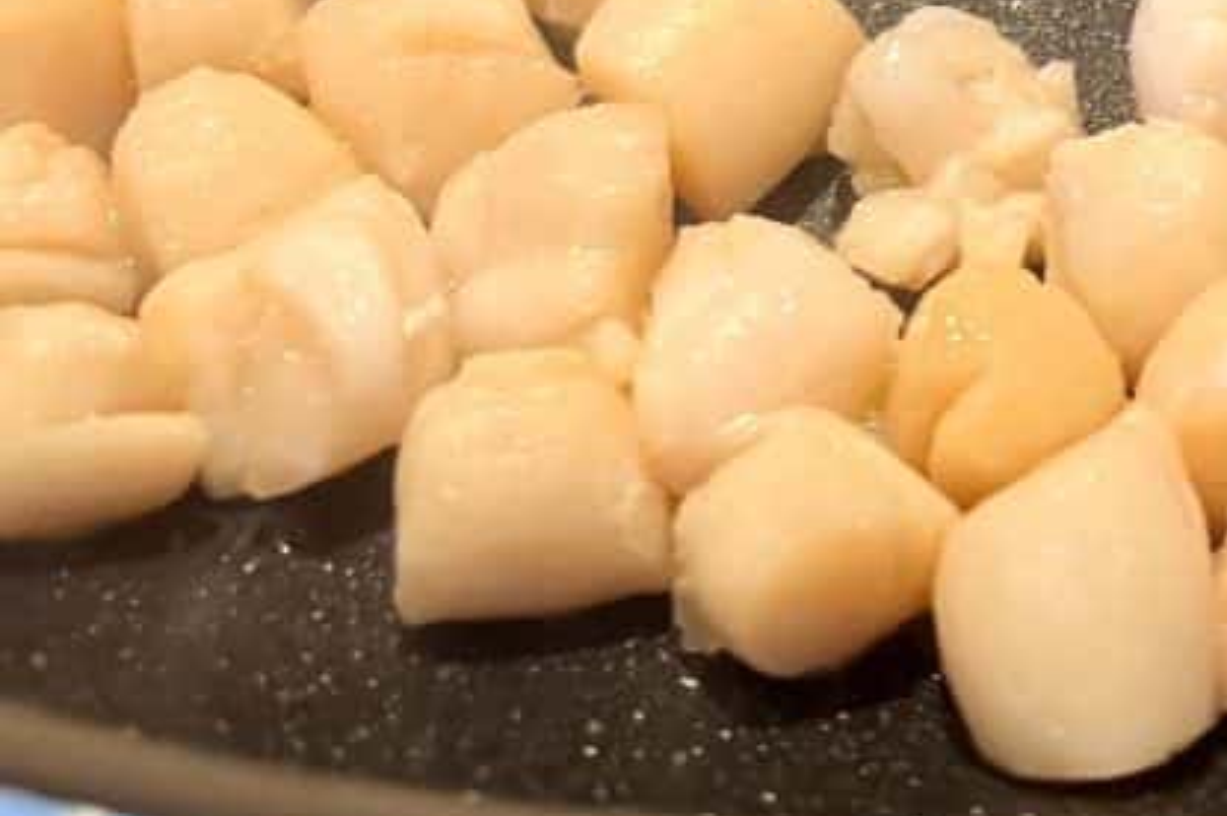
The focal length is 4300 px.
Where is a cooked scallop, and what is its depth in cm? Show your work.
Location: (1083, 610)
Edge pixels: (1054, 782), (1127, 409)
Apparent size = √((1127 − 1054)² + (782 − 409)²) = 380 px
Physical size ≈ 2.3 cm
Depth = focal length × physical size / apparent size = 4300 × 2.3 / 380 = 26.0 cm
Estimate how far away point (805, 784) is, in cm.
26.1
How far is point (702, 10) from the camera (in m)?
0.299
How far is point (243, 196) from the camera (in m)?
0.289
